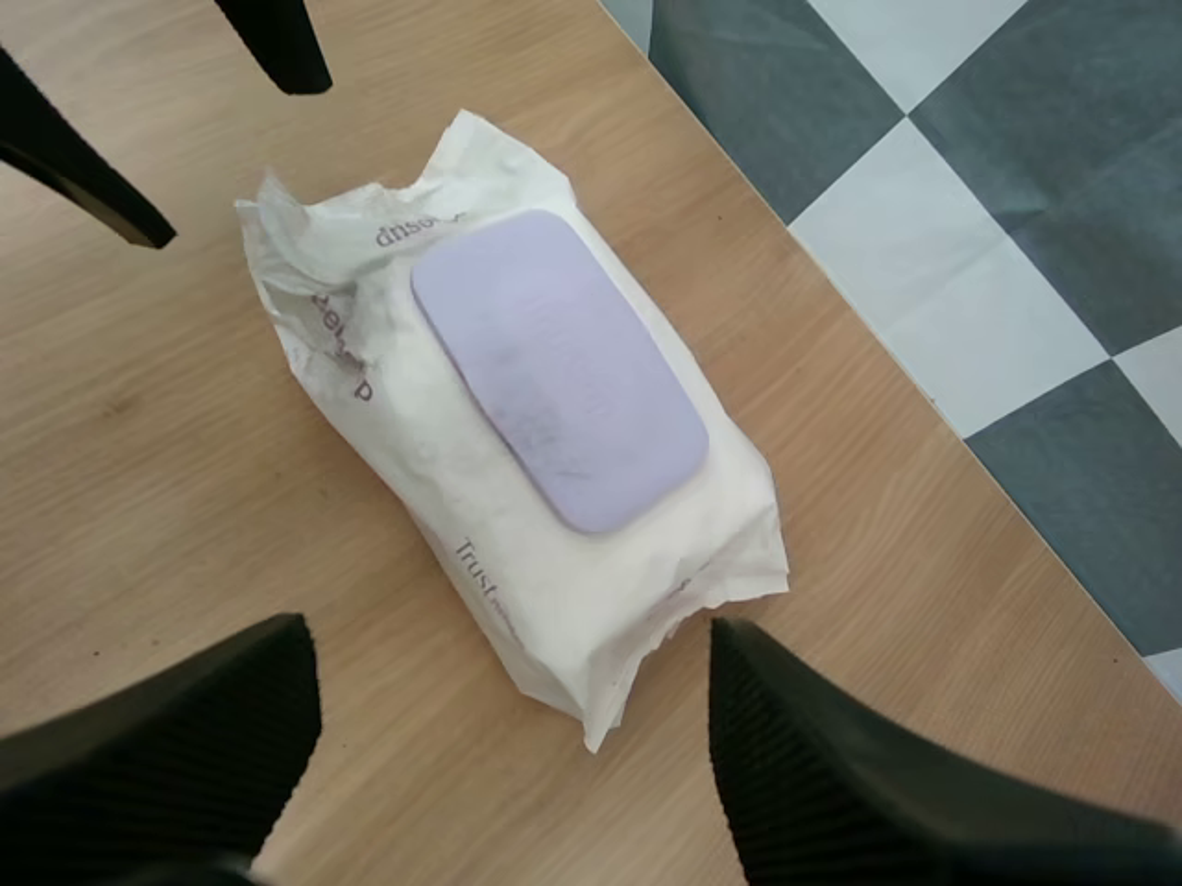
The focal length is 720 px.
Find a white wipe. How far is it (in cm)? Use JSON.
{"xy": [573, 608], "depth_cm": 22.4}
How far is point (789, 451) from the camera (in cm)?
35.4
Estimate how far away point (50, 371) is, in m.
0.256
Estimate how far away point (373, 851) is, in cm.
24.1
